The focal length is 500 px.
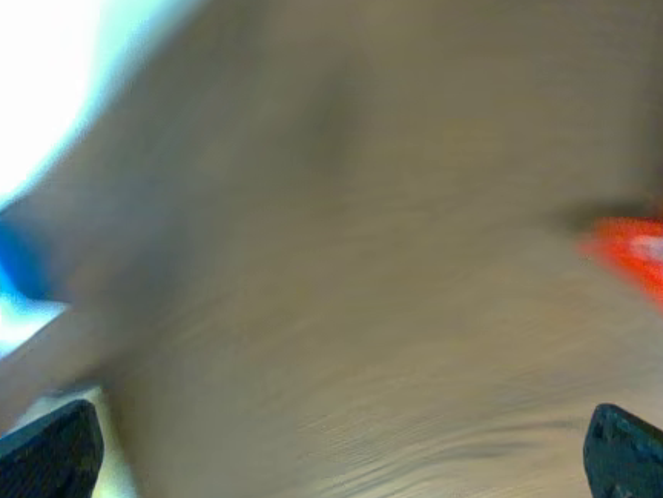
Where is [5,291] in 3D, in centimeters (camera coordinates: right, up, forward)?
(-32.2, -4.2, 49.5)

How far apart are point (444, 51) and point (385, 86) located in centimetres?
4.1

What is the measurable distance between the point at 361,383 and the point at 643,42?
257 millimetres

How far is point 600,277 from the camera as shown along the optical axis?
0.874 feet

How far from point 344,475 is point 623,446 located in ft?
0.967

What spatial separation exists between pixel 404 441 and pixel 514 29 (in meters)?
0.260

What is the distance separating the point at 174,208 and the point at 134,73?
0.118 m

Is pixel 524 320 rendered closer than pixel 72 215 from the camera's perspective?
Yes

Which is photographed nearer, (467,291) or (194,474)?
(467,291)

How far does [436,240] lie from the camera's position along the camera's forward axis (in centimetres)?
30.6

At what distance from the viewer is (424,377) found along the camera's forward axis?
316 millimetres

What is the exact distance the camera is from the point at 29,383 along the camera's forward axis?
503mm

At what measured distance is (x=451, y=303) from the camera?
0.999ft

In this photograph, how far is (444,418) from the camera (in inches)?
12.25

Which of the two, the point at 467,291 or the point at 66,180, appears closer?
the point at 467,291

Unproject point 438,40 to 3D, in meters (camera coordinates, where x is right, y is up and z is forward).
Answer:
(0.065, 0.126, 0.298)

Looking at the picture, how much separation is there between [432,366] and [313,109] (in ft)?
0.611

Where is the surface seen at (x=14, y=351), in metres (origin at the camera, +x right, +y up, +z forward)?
(-0.322, -0.104, 0.510)

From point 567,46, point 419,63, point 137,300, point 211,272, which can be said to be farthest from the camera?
point 137,300

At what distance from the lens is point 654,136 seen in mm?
251

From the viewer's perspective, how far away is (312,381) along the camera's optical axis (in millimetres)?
353

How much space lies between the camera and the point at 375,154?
1.052ft

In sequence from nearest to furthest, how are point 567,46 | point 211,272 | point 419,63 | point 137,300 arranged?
point 567,46 → point 419,63 → point 211,272 → point 137,300
